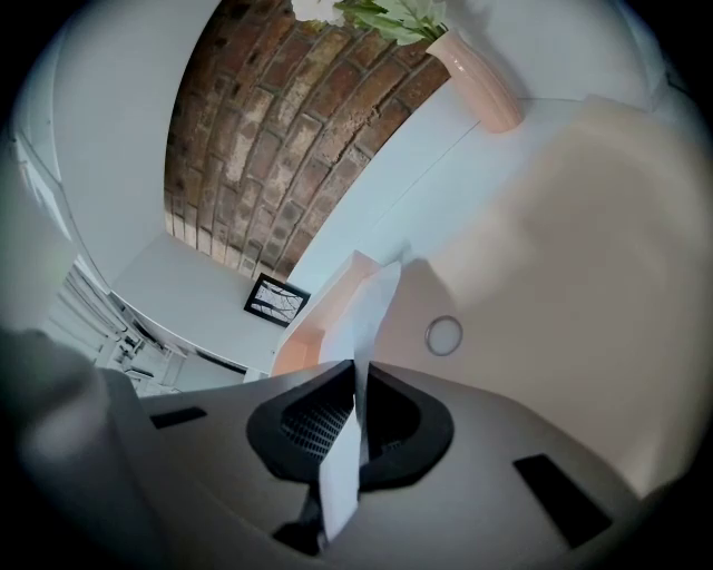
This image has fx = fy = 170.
<question>In this picture, how far from the camera is the spot at pixel (482, 262)? Reply in plain English.</question>
<answer>Along the camera's viewing axis, the spot at pixel (482, 262) is 108 mm out.</answer>
<question>Let me know whether the spot at pixel (283, 361) is farther from the camera than 150 mm. Answer yes or no.</question>
<answer>yes</answer>
<question>What depth would a depth sensor at the camera report for the spot at pixel (279, 271)? Reply in plain English.</question>
<answer>The spot at pixel (279, 271) is at a depth of 544 mm.</answer>
<question>Depth reading at the spot at pixel (453, 168)? Reply in plain English.</question>
<answer>The scene depth at the spot at pixel (453, 168) is 183 mm.</answer>
<question>Could you check if the spot at pixel (276, 224) is closer to the camera than 700 mm? Answer yes or no.</question>
<answer>yes</answer>
